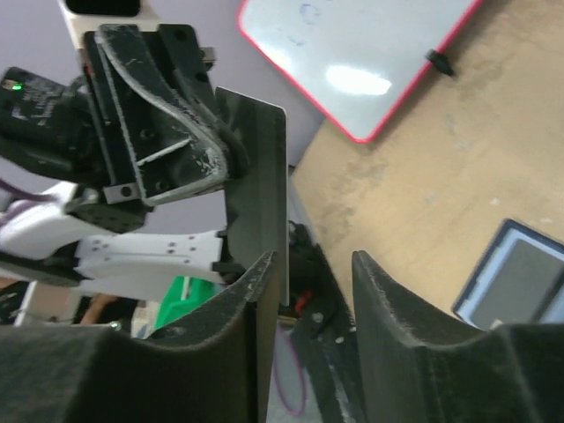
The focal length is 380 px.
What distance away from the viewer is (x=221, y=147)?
0.169 meters

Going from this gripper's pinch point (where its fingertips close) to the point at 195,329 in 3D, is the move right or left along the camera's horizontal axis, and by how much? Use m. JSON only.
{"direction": "left", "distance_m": 0.030}

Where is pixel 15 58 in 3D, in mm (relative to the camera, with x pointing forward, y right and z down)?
(615, -399, -230)

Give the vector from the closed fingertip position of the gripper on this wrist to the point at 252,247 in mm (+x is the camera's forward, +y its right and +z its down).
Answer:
(35, -27, -1)

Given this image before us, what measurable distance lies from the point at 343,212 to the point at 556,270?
327 millimetres

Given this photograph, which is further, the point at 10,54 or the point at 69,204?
the point at 10,54

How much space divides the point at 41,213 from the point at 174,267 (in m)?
0.169

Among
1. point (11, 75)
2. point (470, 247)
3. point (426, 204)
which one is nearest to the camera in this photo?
point (11, 75)

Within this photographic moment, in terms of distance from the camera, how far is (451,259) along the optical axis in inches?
14.87

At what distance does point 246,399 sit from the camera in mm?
86

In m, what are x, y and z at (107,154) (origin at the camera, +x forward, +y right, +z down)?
(0.233, -0.101, -0.033)

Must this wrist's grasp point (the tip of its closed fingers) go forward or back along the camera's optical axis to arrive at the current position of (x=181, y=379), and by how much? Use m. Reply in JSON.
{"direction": "back", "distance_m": 0.098}

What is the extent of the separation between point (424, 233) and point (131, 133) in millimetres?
323

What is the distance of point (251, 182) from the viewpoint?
17.2cm

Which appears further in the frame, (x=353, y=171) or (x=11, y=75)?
(x=353, y=171)

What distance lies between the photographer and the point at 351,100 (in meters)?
0.534

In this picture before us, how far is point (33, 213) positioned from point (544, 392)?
0.491 m

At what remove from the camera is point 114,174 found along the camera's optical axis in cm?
23.2

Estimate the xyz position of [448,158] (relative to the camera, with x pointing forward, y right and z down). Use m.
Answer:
(0.421, 0.190, -0.061)

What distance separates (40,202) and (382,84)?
0.424 metres

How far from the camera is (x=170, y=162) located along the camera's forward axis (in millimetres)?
215

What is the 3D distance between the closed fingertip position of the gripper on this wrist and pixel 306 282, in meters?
0.429

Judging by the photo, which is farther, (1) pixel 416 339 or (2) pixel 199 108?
(2) pixel 199 108

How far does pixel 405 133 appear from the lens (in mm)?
498

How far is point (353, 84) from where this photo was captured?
1.720 ft

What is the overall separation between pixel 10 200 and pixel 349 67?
45.8 cm

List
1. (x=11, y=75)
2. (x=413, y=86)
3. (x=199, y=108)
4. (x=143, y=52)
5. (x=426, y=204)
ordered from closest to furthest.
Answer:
(x=199, y=108) → (x=143, y=52) → (x=11, y=75) → (x=426, y=204) → (x=413, y=86)
